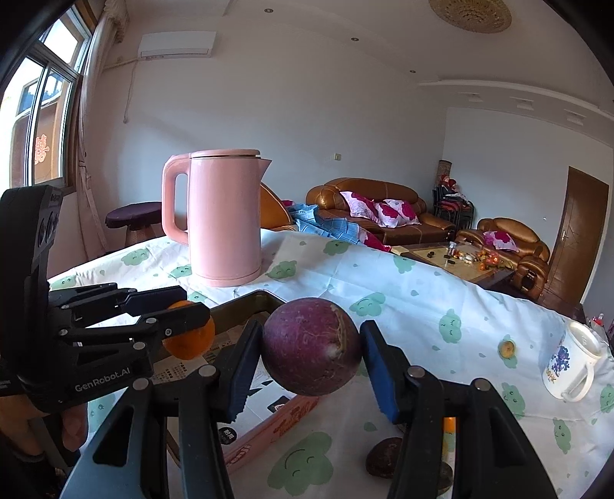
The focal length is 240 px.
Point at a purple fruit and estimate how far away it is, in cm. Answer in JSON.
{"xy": [312, 345], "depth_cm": 9.3}
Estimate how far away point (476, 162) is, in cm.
320.8
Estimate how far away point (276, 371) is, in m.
0.098
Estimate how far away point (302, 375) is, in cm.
9.2
